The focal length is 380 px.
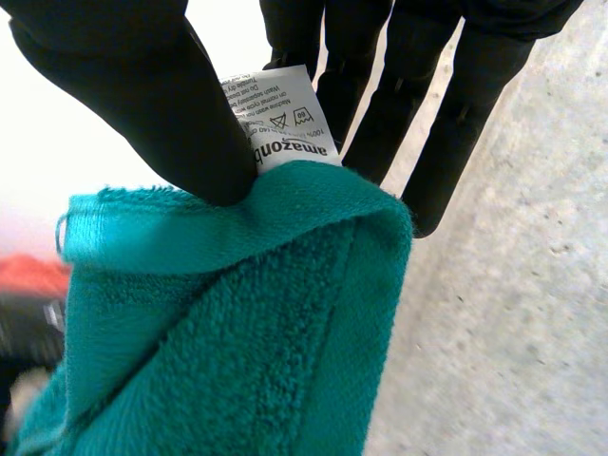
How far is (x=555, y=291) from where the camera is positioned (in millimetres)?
588

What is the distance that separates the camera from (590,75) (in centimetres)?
64.7

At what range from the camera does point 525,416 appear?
565mm

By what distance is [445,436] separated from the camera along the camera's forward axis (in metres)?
0.611

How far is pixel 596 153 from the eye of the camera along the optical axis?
0.611 meters

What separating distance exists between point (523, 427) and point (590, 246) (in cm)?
29.7

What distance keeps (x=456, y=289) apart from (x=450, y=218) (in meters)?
0.131

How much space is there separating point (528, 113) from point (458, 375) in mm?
487

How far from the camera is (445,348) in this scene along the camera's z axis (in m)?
0.646

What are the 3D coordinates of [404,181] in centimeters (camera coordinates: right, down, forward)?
(20.8, -8.6, 75.2)

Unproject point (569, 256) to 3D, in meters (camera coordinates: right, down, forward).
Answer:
(0.429, 0.050, 0.592)

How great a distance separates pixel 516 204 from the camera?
0.650 meters

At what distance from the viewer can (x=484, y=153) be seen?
0.701 m

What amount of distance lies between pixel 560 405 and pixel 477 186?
1.218 ft

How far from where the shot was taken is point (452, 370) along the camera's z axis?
2.071 ft

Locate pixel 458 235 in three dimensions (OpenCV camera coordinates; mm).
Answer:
(290, 19, 686)

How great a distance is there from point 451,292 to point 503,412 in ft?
0.656

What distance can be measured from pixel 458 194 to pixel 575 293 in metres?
0.246
